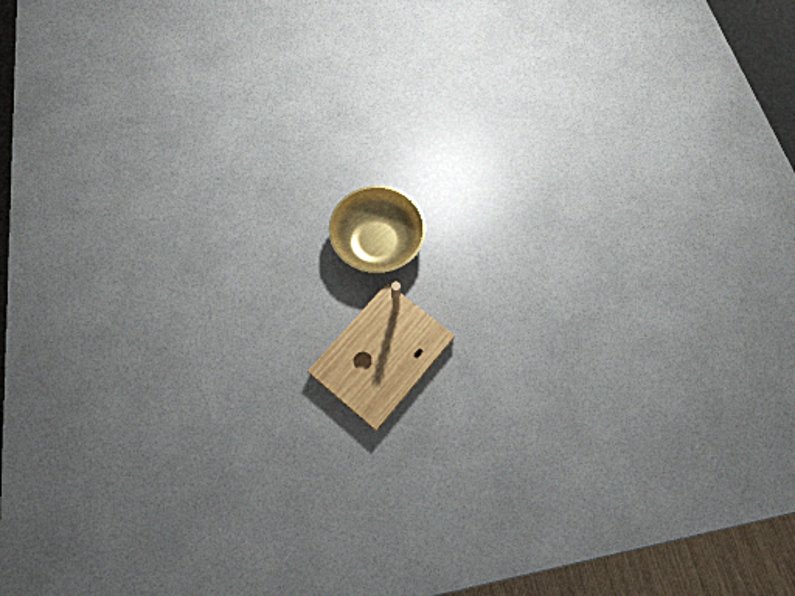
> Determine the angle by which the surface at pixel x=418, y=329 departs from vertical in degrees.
90
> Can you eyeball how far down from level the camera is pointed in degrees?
70
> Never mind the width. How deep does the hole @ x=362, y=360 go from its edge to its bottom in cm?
1.2
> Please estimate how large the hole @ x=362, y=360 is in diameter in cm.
1.9
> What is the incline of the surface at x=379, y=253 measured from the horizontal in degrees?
2
